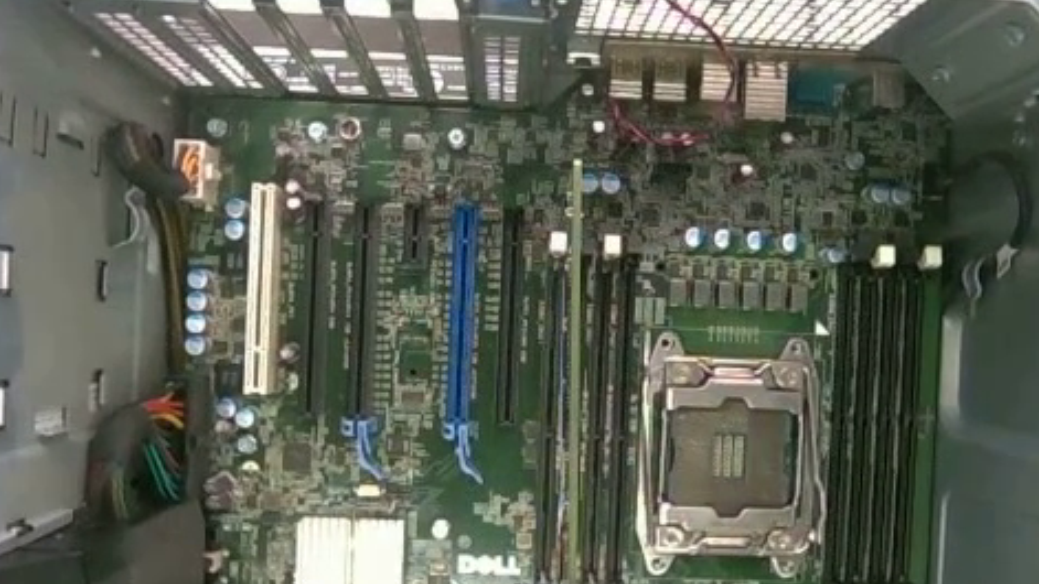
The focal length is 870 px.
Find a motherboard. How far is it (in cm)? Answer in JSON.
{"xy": [515, 349], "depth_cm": 36.7}
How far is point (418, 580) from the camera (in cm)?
36.7
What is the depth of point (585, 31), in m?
0.327
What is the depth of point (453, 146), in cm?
36.6
